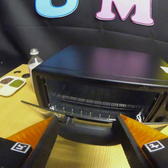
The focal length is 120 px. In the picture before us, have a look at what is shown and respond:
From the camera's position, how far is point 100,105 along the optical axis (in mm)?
344

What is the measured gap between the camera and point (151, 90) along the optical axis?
0.19m

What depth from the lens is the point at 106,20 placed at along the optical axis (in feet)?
1.90

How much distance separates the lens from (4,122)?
29.2 centimetres

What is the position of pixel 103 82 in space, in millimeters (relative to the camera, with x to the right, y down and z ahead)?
(33, -3, 195)

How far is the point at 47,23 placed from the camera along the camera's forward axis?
24.09 inches

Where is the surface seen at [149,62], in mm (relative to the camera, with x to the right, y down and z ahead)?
(169, -60, 271)

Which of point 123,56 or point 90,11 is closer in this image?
point 123,56

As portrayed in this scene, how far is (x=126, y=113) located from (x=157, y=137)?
0.24 metres

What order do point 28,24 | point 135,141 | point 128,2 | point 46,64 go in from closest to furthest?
point 135,141 → point 46,64 → point 128,2 → point 28,24

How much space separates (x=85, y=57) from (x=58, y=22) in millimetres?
501

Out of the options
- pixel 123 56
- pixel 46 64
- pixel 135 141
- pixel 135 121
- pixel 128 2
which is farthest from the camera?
pixel 128 2

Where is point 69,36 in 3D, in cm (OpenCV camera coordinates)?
(-9.0, -32.7, 65.2)

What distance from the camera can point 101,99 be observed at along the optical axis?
34.8 cm

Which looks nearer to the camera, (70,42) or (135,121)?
(135,121)

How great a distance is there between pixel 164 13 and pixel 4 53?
1152 mm

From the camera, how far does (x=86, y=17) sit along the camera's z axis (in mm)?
582

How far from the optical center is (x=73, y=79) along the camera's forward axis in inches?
8.06

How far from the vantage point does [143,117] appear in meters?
0.24

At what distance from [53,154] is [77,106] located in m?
0.18

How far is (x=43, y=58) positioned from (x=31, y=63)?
37.6cm

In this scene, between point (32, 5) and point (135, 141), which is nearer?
point (135, 141)

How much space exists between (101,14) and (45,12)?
1.122ft
